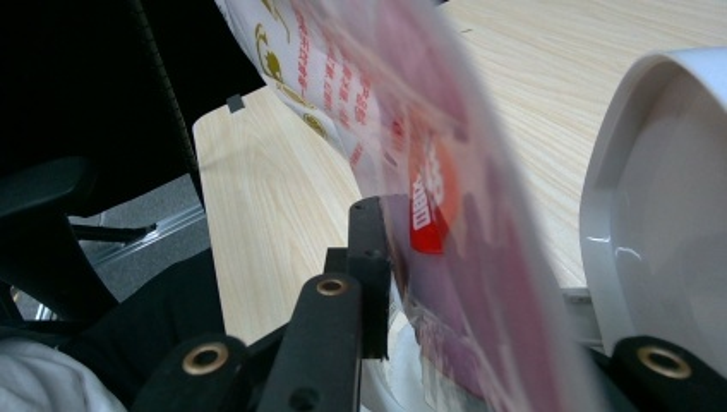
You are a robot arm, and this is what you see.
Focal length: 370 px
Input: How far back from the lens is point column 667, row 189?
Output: 9.6 cm
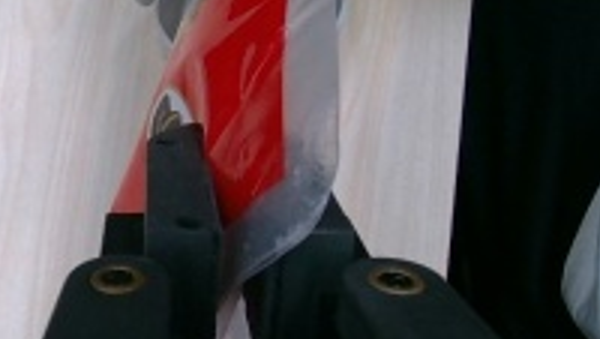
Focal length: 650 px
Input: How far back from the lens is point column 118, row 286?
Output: 7.6 cm
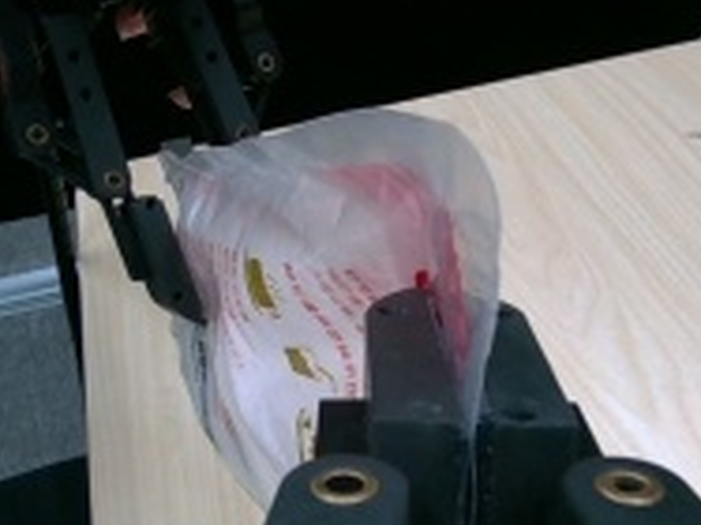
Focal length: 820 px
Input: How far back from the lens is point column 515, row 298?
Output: 40.6 cm
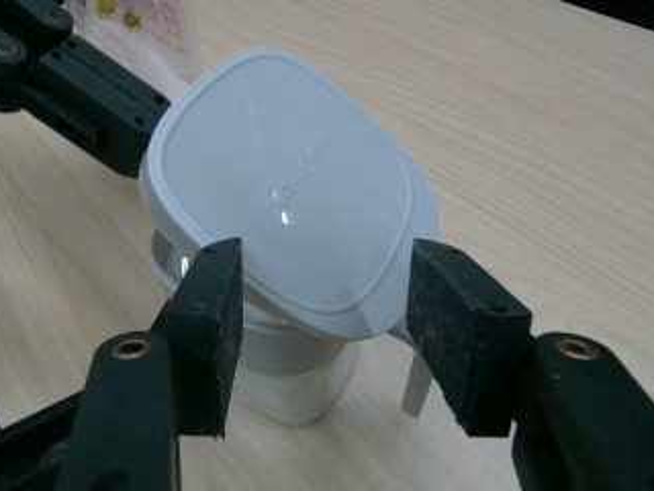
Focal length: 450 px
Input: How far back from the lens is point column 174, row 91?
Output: 24.2 cm
